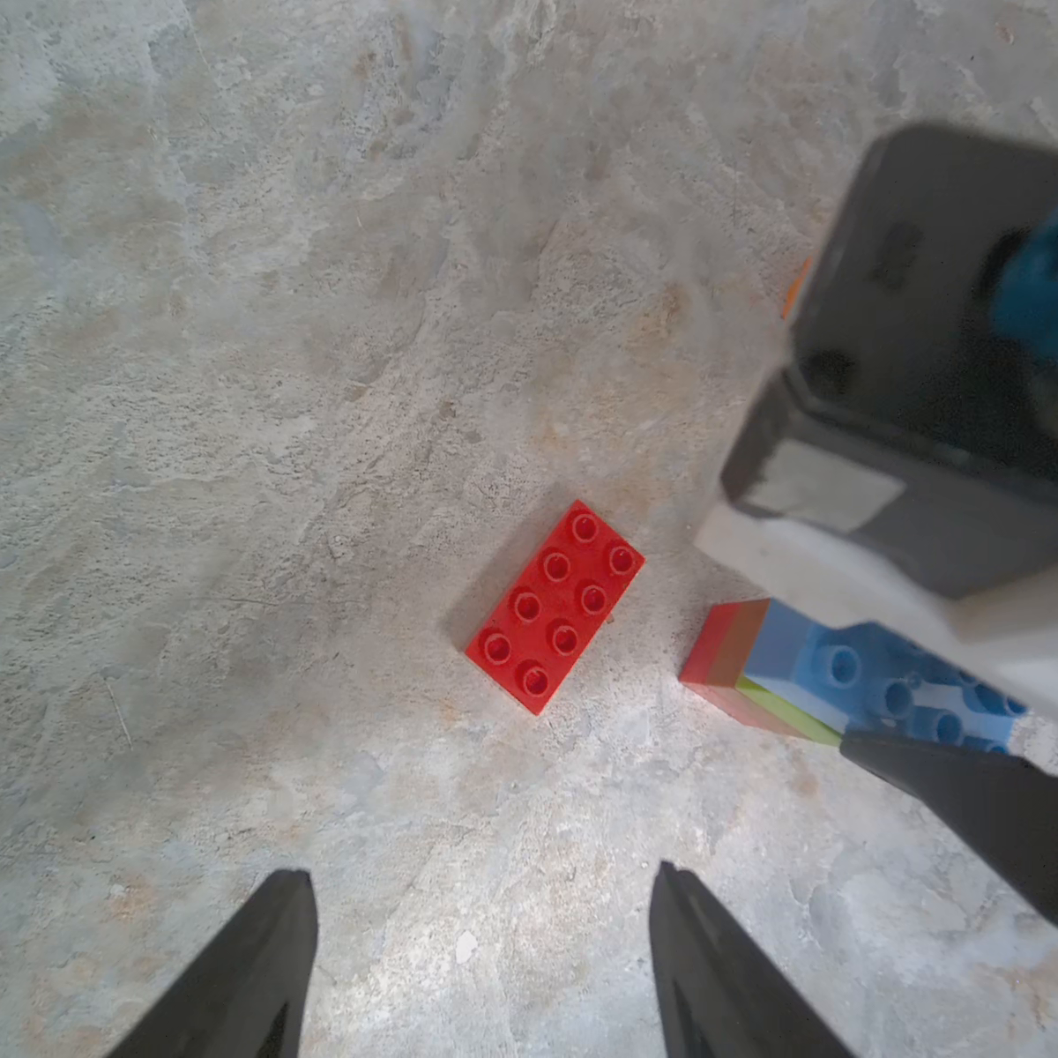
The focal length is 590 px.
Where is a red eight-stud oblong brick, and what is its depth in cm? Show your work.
Position in the image: (541, 626)
Edge pixels: (500, 683), (613, 531)
Size in pixels = √((613 - 500)² + (683 - 531)²) = 189 px
Physical size ≈ 6.1 cm
Distance from the camera = focal length · physical size / size in pixels = 590 · 6.1 / 189 = 19.0 cm
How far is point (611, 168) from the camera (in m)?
0.24
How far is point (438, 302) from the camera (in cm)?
22.0
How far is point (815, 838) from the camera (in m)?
0.22
